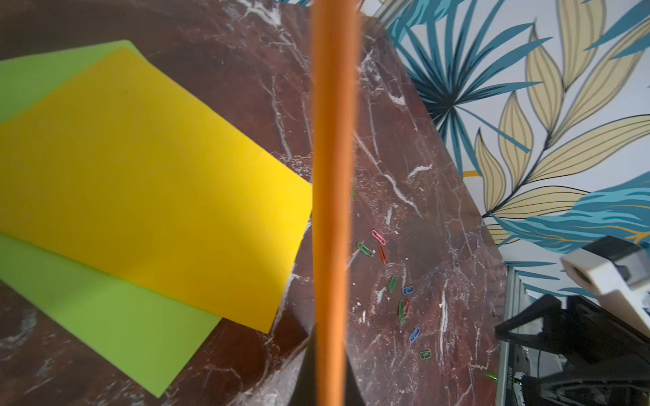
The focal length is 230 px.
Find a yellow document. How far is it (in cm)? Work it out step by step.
Position in the image: (138, 186)
Opposite edges: (116, 275), (187, 91)
Span in pixels = sqrt((187 - 116)^2 + (275 - 91)^2) = 197 px
True span: about 15.4 cm
Depth = focal length * true span / span in pixels = 230 * 15.4 / 197 = 18.0 cm
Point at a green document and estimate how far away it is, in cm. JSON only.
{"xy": [141, 329], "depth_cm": 14.9}
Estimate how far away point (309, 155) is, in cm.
28.7
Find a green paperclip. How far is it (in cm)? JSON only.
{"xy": [362, 247], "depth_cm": 29.8}
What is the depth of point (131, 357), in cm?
14.3
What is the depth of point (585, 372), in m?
0.210
